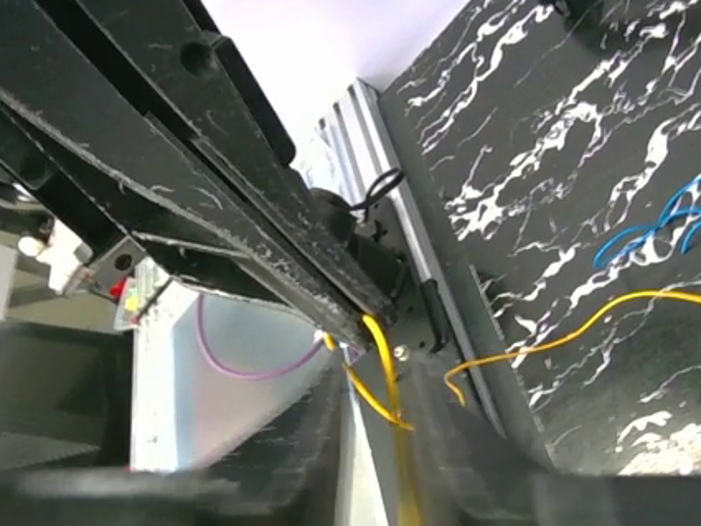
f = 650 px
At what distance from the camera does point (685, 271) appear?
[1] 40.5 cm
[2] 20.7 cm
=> [1]
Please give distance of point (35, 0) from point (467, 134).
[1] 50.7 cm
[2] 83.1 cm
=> [1]
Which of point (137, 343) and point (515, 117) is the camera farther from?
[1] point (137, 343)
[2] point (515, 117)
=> [1]
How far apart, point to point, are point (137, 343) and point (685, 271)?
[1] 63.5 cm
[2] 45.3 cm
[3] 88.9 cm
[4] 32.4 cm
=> [3]
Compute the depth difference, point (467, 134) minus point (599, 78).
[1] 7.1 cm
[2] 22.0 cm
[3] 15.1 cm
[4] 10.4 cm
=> [4]
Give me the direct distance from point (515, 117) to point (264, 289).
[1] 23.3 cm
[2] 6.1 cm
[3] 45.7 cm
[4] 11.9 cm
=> [3]
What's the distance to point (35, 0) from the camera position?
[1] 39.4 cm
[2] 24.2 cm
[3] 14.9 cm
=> [3]
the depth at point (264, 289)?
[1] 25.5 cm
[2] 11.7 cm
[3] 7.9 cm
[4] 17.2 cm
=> [4]
